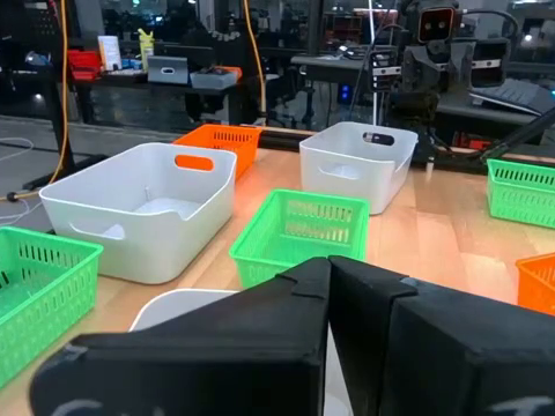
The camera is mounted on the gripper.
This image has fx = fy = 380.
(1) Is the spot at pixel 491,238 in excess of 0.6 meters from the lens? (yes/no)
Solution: no
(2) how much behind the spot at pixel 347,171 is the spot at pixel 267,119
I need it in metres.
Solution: 2.50
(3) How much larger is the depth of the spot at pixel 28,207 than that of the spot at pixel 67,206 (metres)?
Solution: 1.75
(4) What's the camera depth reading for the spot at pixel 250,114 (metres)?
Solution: 2.77
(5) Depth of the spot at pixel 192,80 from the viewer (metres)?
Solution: 2.13
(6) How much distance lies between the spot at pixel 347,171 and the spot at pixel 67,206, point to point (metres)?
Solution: 0.34
